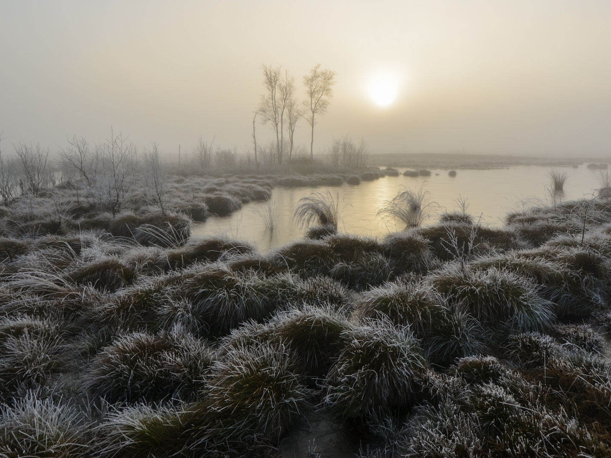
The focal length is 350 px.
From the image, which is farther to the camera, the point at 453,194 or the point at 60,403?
the point at 453,194

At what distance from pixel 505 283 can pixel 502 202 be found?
35.3 feet

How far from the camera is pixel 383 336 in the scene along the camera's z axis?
290cm

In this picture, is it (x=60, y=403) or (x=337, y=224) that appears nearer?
(x=60, y=403)

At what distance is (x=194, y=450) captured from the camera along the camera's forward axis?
2.13 m

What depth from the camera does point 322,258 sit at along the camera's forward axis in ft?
18.8

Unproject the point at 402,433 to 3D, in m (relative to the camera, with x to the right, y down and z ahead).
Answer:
(0.64, 1.36, 2.36)

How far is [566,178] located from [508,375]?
23.0 meters

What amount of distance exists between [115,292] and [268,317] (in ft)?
6.61

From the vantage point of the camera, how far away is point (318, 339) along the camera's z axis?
10.6 ft

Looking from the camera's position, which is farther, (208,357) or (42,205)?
(42,205)

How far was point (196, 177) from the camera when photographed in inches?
954

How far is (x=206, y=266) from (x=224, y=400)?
264cm

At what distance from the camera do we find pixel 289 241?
835 cm

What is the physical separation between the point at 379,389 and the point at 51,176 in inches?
776

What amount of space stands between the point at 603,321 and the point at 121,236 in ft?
27.8

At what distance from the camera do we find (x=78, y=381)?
9.56ft

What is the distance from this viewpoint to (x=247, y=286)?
4.25 meters

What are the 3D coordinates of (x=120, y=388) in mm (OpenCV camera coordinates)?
(-1470, 1265, 2776)

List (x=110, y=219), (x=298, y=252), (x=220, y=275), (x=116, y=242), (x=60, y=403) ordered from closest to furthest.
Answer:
(x=60, y=403) < (x=220, y=275) < (x=298, y=252) < (x=116, y=242) < (x=110, y=219)

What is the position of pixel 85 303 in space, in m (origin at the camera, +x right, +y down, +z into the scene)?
(-2.57, 0.88, 4.09)

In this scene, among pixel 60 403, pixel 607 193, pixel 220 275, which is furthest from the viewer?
pixel 607 193

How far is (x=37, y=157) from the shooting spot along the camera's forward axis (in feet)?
45.1
